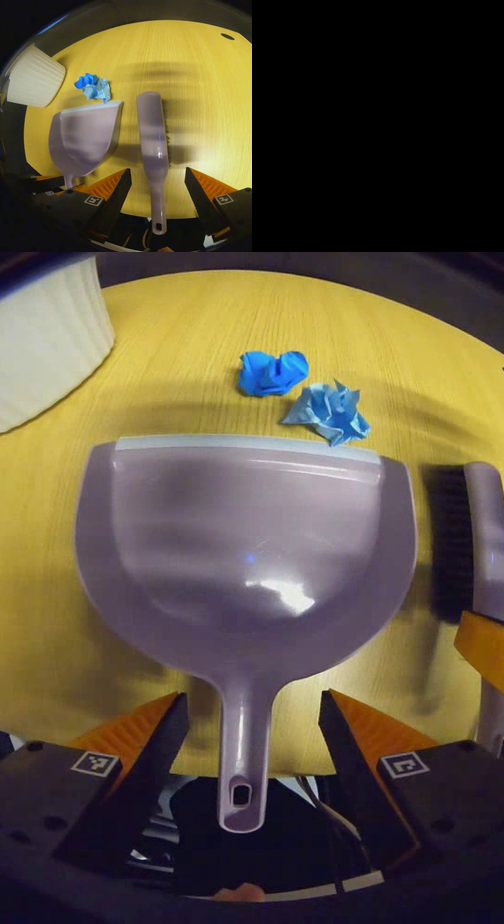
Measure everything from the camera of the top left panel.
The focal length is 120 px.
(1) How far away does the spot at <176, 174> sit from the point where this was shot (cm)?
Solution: 16.0 cm
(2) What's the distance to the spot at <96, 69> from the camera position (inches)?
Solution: 10.6 in
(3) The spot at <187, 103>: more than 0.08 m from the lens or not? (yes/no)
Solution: yes
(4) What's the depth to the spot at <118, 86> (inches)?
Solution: 9.1 in
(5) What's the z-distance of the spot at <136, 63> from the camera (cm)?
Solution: 22.4 cm
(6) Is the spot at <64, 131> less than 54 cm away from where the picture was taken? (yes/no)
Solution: yes
